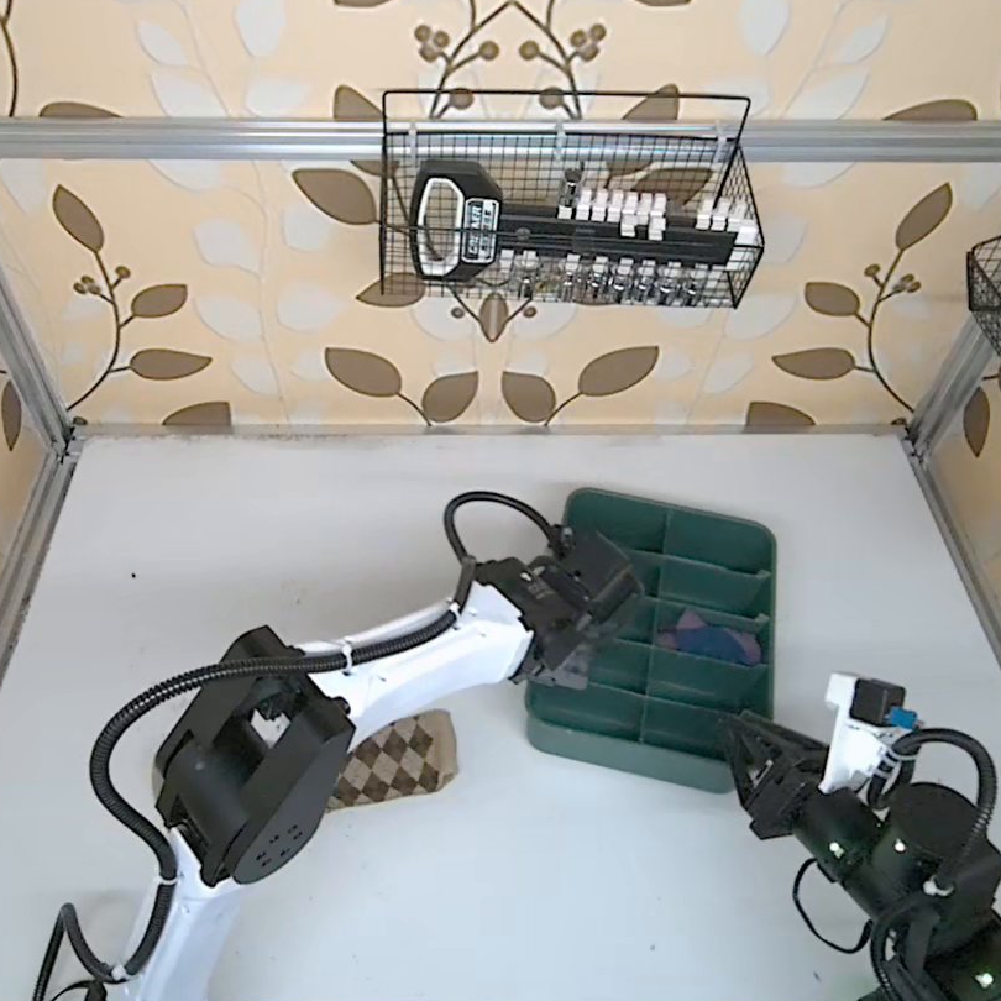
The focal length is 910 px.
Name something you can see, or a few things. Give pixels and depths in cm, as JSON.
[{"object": "black white tool in basket", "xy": [592, 244], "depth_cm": 84.0}]
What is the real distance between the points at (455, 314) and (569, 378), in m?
0.184
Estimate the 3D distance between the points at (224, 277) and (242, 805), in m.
0.732
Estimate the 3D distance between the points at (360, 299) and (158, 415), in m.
0.349
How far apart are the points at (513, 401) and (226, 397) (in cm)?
38.4
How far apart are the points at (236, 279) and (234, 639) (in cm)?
66.0
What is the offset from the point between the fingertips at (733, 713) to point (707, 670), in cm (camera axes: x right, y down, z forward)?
1.9, -1.5, 13.8
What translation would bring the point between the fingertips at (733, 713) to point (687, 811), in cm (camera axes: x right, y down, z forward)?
-0.8, 11.9, 11.3
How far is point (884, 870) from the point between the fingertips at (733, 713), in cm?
18.7
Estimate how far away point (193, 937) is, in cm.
58.4
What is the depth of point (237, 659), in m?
0.541
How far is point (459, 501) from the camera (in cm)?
84.8
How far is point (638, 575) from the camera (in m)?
0.742
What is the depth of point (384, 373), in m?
1.192
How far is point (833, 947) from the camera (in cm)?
68.3
